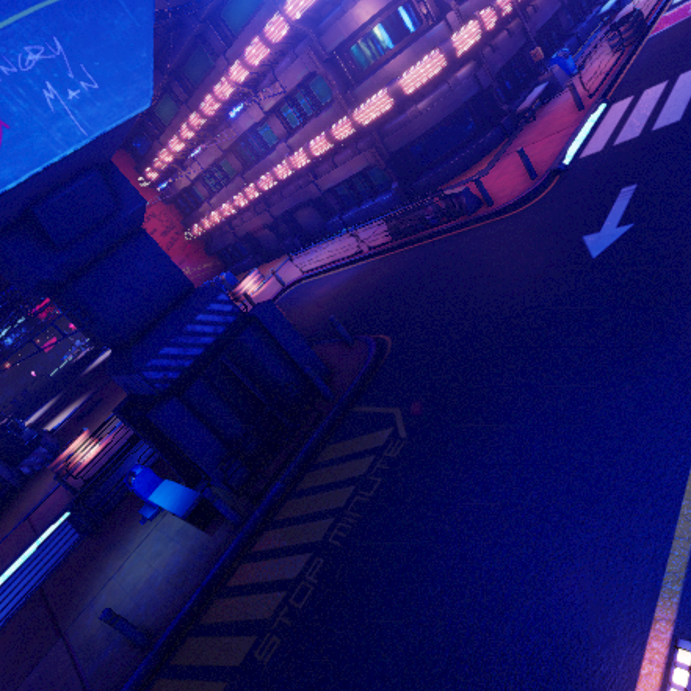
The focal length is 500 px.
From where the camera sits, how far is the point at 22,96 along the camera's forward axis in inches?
307

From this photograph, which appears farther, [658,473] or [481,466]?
[481,466]

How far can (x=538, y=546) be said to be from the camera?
6.47m

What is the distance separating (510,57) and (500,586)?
75.9 feet

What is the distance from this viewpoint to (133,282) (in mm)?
11679

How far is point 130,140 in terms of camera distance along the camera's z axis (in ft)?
111

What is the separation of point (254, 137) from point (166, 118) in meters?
7.21

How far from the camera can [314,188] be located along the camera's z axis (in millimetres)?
26023

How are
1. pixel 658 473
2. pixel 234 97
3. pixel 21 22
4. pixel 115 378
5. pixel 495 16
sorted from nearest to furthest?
pixel 658 473 < pixel 21 22 < pixel 115 378 < pixel 495 16 < pixel 234 97

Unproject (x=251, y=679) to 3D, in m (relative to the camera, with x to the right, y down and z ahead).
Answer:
(-1.41, 4.99, 7.70)

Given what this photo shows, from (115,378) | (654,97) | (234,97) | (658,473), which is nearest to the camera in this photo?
(658,473)

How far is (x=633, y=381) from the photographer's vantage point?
24.6ft

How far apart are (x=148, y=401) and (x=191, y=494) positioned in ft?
8.40

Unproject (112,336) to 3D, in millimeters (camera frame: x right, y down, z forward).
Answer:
(-5560, -252, 11980)

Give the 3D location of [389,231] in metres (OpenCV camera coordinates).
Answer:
(1.77, -4.63, 19.96)

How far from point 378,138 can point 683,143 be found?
12466 mm

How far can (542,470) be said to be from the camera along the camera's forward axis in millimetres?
7301

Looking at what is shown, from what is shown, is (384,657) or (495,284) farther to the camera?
(495,284)

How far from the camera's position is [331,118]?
22.3m

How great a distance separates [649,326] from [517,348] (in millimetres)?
2351

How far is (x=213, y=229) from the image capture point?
3592 cm

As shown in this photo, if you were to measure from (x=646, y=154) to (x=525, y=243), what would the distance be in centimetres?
381

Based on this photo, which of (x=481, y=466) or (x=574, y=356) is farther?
(x=574, y=356)
